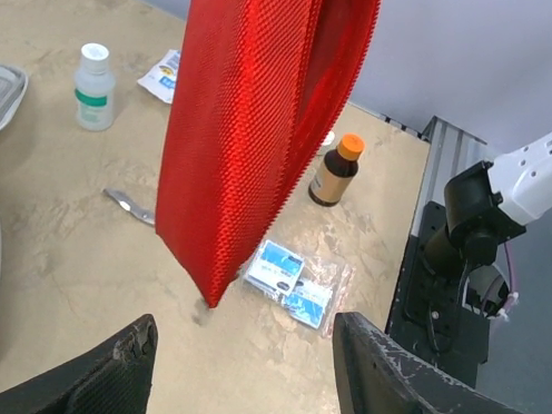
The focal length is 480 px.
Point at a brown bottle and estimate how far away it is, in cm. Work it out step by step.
Location: (338, 169)
Endpoints: (320, 204), (355, 135)
Apparent size = sqrt((355 - 320)^2 + (204 - 135)^2) = 77 px
Physical size: about 10.0 cm
Distance from the camera = focal length * physical size / apparent size = 480 * 10.0 / 77 = 62.3 cm
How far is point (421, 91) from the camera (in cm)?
76.5
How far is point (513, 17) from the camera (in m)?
0.635
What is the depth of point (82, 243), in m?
0.500
